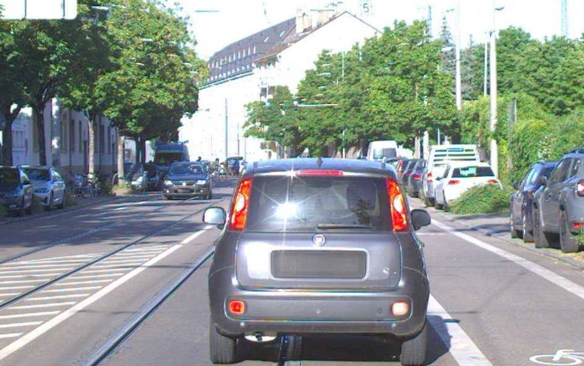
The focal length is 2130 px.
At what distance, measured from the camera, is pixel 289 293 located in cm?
1475

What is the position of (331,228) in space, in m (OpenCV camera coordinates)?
(0.28, 0.32, 14.76)

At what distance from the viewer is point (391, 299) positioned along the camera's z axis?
1468 cm

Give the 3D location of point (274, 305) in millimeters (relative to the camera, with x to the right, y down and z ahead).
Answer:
(-123, 840, 14661)

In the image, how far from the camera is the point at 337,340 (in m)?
15.5

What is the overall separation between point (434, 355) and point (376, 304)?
64 cm

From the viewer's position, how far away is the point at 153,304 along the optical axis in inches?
865

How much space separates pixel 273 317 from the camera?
14697 mm

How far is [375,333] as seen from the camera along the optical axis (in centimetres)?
1469

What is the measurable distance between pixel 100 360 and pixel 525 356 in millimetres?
3290

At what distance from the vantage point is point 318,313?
48.2 ft

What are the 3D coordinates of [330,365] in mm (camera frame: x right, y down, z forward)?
(281, 1323, 15570)

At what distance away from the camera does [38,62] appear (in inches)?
2604

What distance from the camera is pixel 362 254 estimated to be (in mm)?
14737
